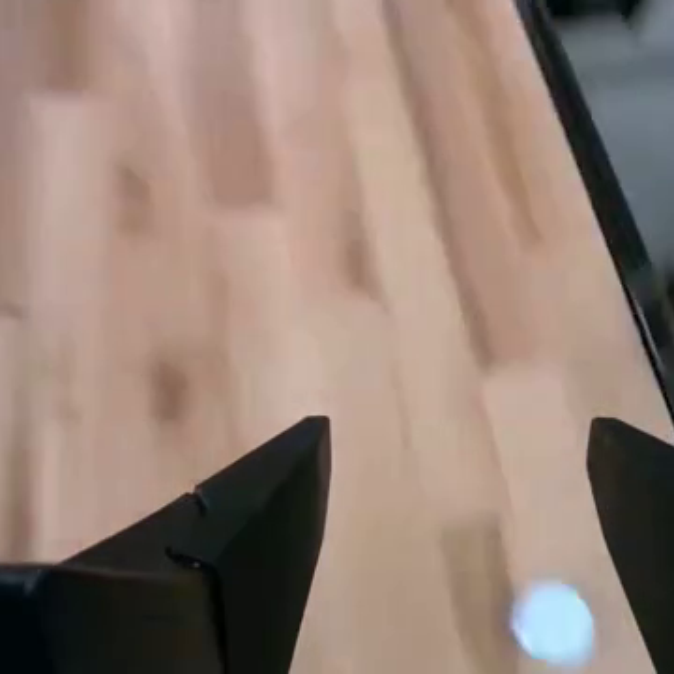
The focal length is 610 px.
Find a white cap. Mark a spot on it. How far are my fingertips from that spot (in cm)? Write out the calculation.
Where the fingertips would meet: pixel (472, 448), depth ≈ 11.0 cm
White cap: pixel (551, 615), depth ≈ 28.4 cm
Ahead = object depth - fingertip depth = 28.4 - 11.0 = 17.4 cm
Right of the fingertips ≈ 5.4 cm
Down from the fingertips ≈ 11.0 cm
Distance = √(ahead² + right² + down²) = √(17.4² + 5.4² + 11.0²) = 21.3 cm
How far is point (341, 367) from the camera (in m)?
0.325
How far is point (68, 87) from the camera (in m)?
0.386
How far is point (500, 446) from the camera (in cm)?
31.5
